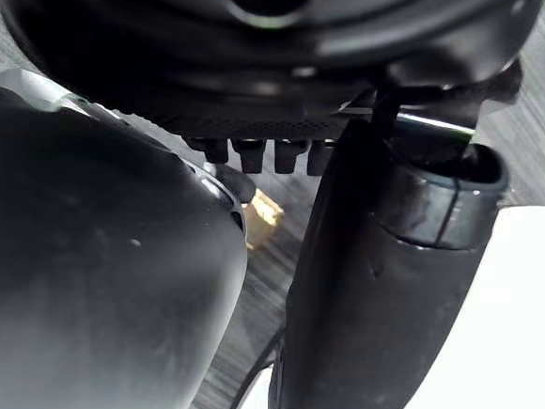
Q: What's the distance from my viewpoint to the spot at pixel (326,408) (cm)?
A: 6.3 centimetres
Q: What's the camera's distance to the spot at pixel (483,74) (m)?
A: 0.046 metres
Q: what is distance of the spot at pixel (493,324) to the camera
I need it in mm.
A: 310 millimetres
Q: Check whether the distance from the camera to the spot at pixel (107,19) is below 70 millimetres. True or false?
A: true
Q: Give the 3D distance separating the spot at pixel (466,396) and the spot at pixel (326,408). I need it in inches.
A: 14.9 inches
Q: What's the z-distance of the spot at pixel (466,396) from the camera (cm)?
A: 31.4 centimetres
